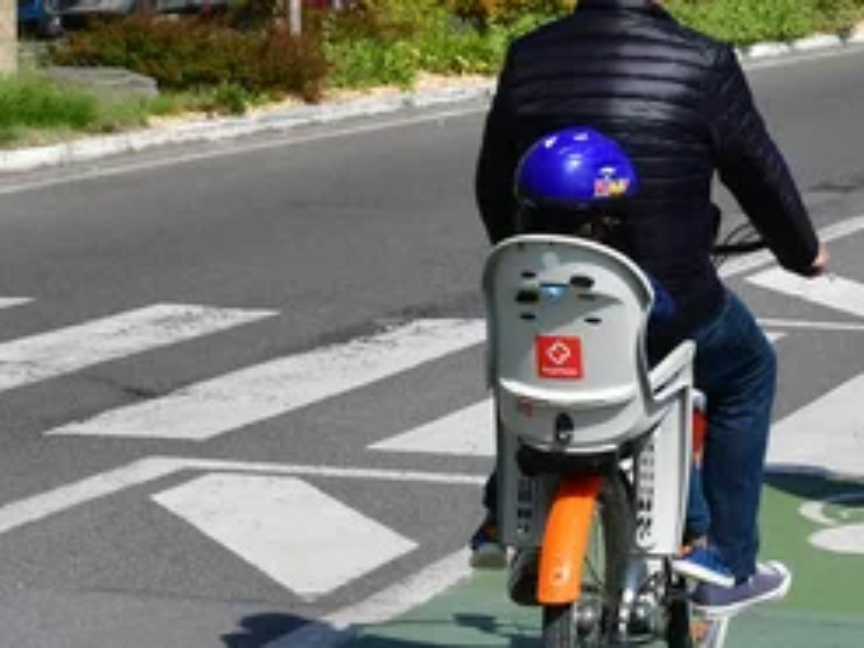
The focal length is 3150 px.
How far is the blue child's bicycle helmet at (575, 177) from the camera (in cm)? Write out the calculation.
Edge pixels: (514, 184), (638, 184)
Actual span ≈ 23.7 cm
Span in the image = 638 - 514 = 124 px
Distance from the camera = focal length * actual span / span in the image = 3150 * 23.7 / 124 = 602.1 cm
